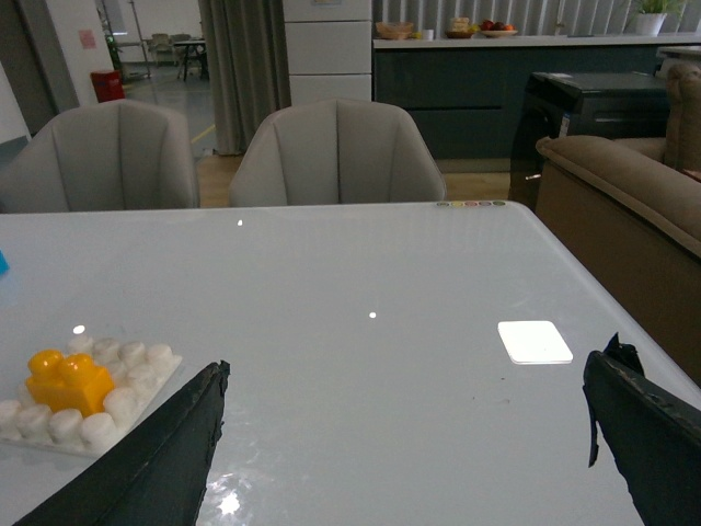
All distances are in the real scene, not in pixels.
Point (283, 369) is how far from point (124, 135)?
~808 mm
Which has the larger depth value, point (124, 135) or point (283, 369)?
Point (124, 135)
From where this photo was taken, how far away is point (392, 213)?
~844 mm
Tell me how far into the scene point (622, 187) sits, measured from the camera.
~1220 mm
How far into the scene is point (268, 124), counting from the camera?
~998 mm
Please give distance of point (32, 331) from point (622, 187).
~1382 mm
